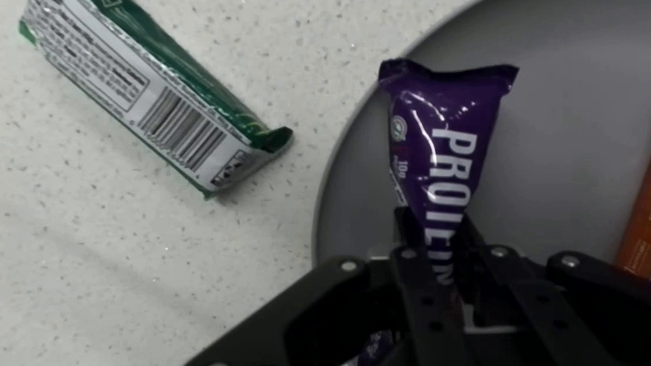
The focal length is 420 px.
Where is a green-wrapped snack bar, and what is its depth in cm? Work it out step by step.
Position in the image: (94, 32)
Opposite edges: (117, 118), (178, 45)
Size in the image = sqrt((178 - 117)^2 + (118 - 45)^2) = 95 px
True size ≈ 4.2 cm
Depth = focal length * true size / size in the image = 420 * 4.2 / 95 = 18.6 cm
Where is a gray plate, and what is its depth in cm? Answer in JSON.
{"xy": [606, 43], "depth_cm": 17.9}
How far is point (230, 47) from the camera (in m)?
0.194
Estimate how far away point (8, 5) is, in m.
0.194
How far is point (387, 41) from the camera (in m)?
0.188
